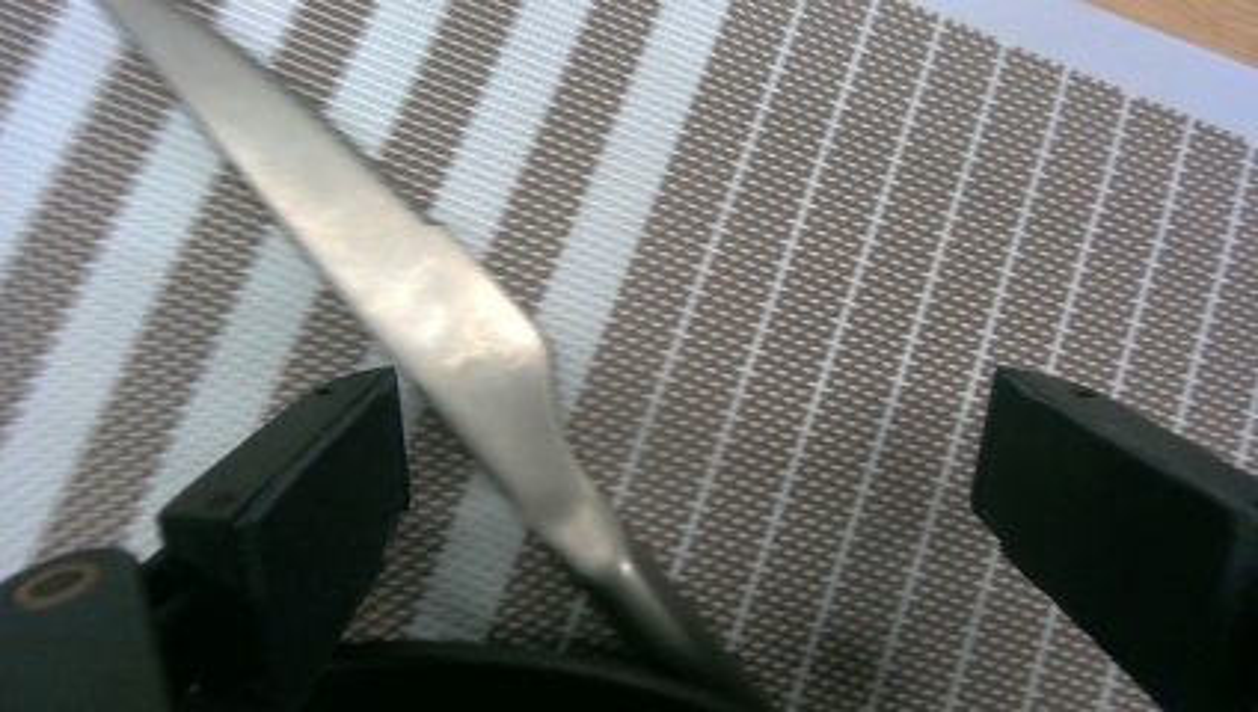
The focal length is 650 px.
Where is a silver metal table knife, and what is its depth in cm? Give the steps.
Location: (461, 339)
Opposite edges: (407, 372), (504, 293)
Size in the image = sqrt((504 - 407)**2 + (372 - 293)**2) = 125 px
True size ~ 2.0 cm
Distance from the camera = focal length * true size / size in the image = 650 * 2.0 / 125 = 10.4 cm
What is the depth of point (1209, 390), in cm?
11.6
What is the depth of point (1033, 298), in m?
0.114
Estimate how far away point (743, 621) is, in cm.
10.4
